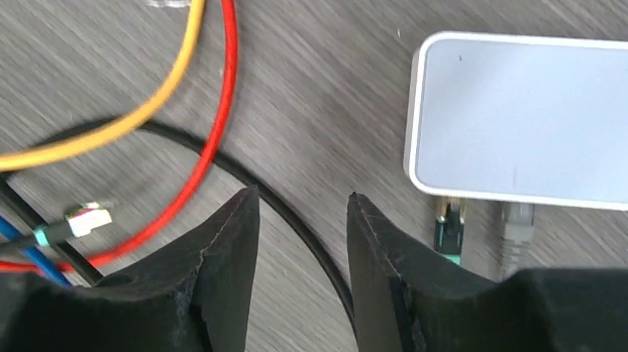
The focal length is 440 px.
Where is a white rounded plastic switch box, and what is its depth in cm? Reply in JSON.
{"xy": [538, 118], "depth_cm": 18.4}
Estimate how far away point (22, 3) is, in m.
0.224
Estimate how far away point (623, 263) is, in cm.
21.2
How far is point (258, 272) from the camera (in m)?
0.231
